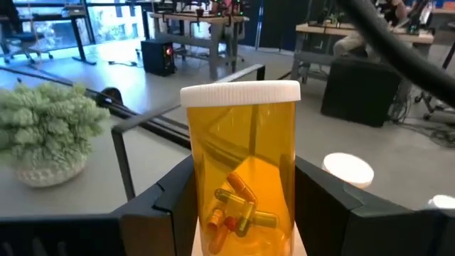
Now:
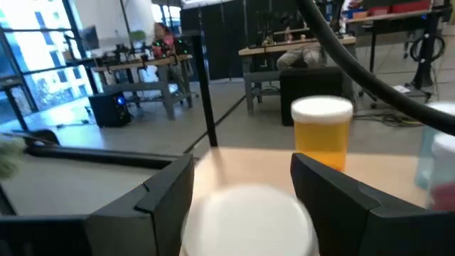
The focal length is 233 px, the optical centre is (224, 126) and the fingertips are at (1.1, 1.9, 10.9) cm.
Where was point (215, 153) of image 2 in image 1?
[251, 162]
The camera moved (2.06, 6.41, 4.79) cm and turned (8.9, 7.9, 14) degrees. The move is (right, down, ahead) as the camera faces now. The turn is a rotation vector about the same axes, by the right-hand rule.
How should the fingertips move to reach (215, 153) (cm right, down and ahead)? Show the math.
Match in image 1: (251, 162)
Lens distortion: small
Corrected for the turn = (251, 162) rotated by (-8.9, -7.9, -14) degrees = (232, 195)
Disparity in y = 195 - 153 = 42 px
Pixels from centre = 195 - 126 = 69 px
Depth = (focal length * move down - pixels from centre * move ahead) / disparity = (233 * 6.41 - 69 * 4.79) / 42 = (1493.53 - 330.51) / 42 = 1163.02 / 42 = 27.7 cm
Right of the camera = (x - centre x) * depth / focal length = (215 - 224) * 27.7 / 233 = -1.1 cm
Down from the camera = (y - centre y) * depth / focal length = (153 - 126) * 27.7 / 233 = 3.2 cm
Offset = (right, down, depth) - fingertips = (-1.1, 3.2, 27.7) - (1.1, 1.9, 10.9) = (-2.2, 1.3, 16.8) cm
Between the fingers? no
